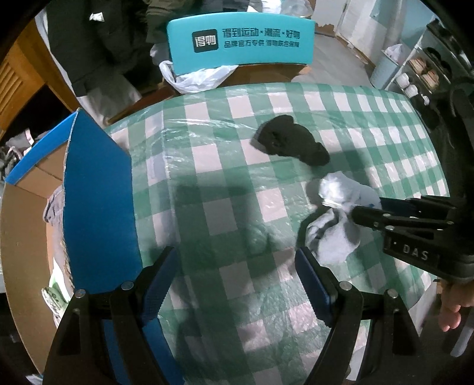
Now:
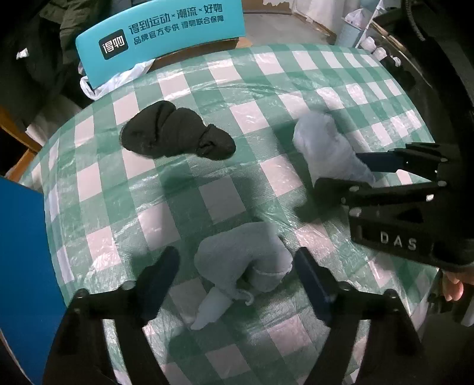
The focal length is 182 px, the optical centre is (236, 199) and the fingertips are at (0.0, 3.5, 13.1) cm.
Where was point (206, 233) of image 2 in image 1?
[303, 214]
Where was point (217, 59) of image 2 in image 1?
[310, 90]
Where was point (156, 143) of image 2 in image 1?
[282, 145]
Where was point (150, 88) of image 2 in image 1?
[262, 97]
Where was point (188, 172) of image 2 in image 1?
[294, 170]
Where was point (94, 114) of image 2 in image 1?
[207, 101]
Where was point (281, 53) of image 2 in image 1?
[350, 94]
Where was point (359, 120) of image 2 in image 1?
[394, 155]
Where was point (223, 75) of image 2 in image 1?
[314, 105]
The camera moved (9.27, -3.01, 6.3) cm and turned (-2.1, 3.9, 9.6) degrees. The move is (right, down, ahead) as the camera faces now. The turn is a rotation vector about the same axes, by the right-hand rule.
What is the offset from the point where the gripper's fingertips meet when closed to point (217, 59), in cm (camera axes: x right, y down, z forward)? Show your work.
Same point in image 1: (310, 90)
Lens distortion: too large to triangulate
Depth ~ 17.1 cm
Right of the camera ~ -2.3 cm
Down from the camera ~ -16.9 cm
Offset = (right, down, depth) - fingertips = (-2.3, -16.9, 17.1) - (0.0, 3.5, 13.1) = (-2.3, -20.4, 4.0) cm
If I closed now, would that point be between the fingertips? no
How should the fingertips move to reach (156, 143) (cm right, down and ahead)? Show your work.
Same point in image 1: (282, 145)
Lens distortion: too large to triangulate
Depth ~ 13.0 cm
Right of the camera ~ -6.3 cm
Down from the camera ~ -4.4 cm
Offset = (right, down, depth) - fingertips = (-6.3, -4.4, 13.0) - (0.0, 3.5, 13.1) = (-6.3, -7.9, -0.1) cm
If I closed now, would that point be between the fingertips? no
